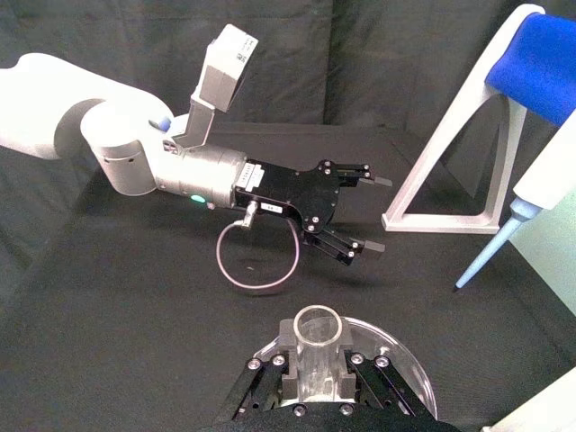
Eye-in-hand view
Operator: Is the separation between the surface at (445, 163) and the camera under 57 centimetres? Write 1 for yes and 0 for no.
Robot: 0
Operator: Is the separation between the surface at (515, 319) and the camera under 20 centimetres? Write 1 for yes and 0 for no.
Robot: 0
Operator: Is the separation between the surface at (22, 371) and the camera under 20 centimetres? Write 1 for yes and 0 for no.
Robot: 0
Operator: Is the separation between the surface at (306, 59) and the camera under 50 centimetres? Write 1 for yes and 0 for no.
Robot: 0
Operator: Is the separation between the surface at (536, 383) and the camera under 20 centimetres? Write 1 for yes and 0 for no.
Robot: 0
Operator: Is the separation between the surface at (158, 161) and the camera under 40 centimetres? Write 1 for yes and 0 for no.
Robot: 1
